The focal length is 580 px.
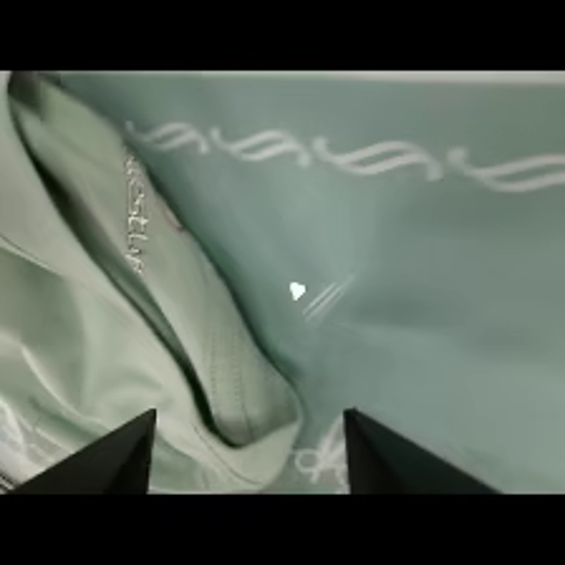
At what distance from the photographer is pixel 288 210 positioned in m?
0.172

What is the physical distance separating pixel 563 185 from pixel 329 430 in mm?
115

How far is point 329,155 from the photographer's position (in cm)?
15.5

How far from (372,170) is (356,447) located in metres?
0.084

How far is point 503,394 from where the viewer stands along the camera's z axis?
0.514 feet

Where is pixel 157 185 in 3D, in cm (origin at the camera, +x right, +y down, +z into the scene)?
(-3.0, -4.5, 20.0)

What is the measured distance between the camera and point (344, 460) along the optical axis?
21.0 centimetres

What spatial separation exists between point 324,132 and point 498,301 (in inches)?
2.46

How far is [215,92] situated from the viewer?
16.6 centimetres

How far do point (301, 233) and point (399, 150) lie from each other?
41 mm

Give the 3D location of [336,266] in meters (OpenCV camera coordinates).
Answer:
(0.027, -0.014, 0.171)

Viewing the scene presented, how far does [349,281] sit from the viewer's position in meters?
0.172

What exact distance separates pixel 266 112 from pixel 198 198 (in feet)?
0.136

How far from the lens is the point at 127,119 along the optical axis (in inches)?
7.57

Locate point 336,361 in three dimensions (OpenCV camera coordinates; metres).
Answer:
(0.030, 0.016, 0.190)

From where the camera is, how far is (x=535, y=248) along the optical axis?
0.135 m

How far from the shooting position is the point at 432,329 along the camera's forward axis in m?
0.163
